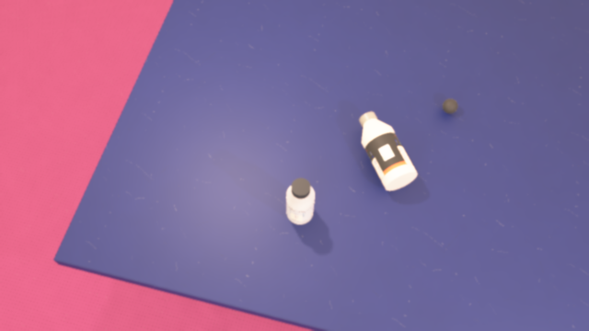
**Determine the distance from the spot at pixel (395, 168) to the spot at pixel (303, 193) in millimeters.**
About 173mm

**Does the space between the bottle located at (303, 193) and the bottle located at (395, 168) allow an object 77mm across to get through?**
Yes

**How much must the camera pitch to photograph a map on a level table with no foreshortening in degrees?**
About 27°

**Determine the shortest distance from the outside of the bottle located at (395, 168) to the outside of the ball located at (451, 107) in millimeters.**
About 118mm

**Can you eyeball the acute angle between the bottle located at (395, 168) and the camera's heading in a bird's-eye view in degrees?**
About 23°

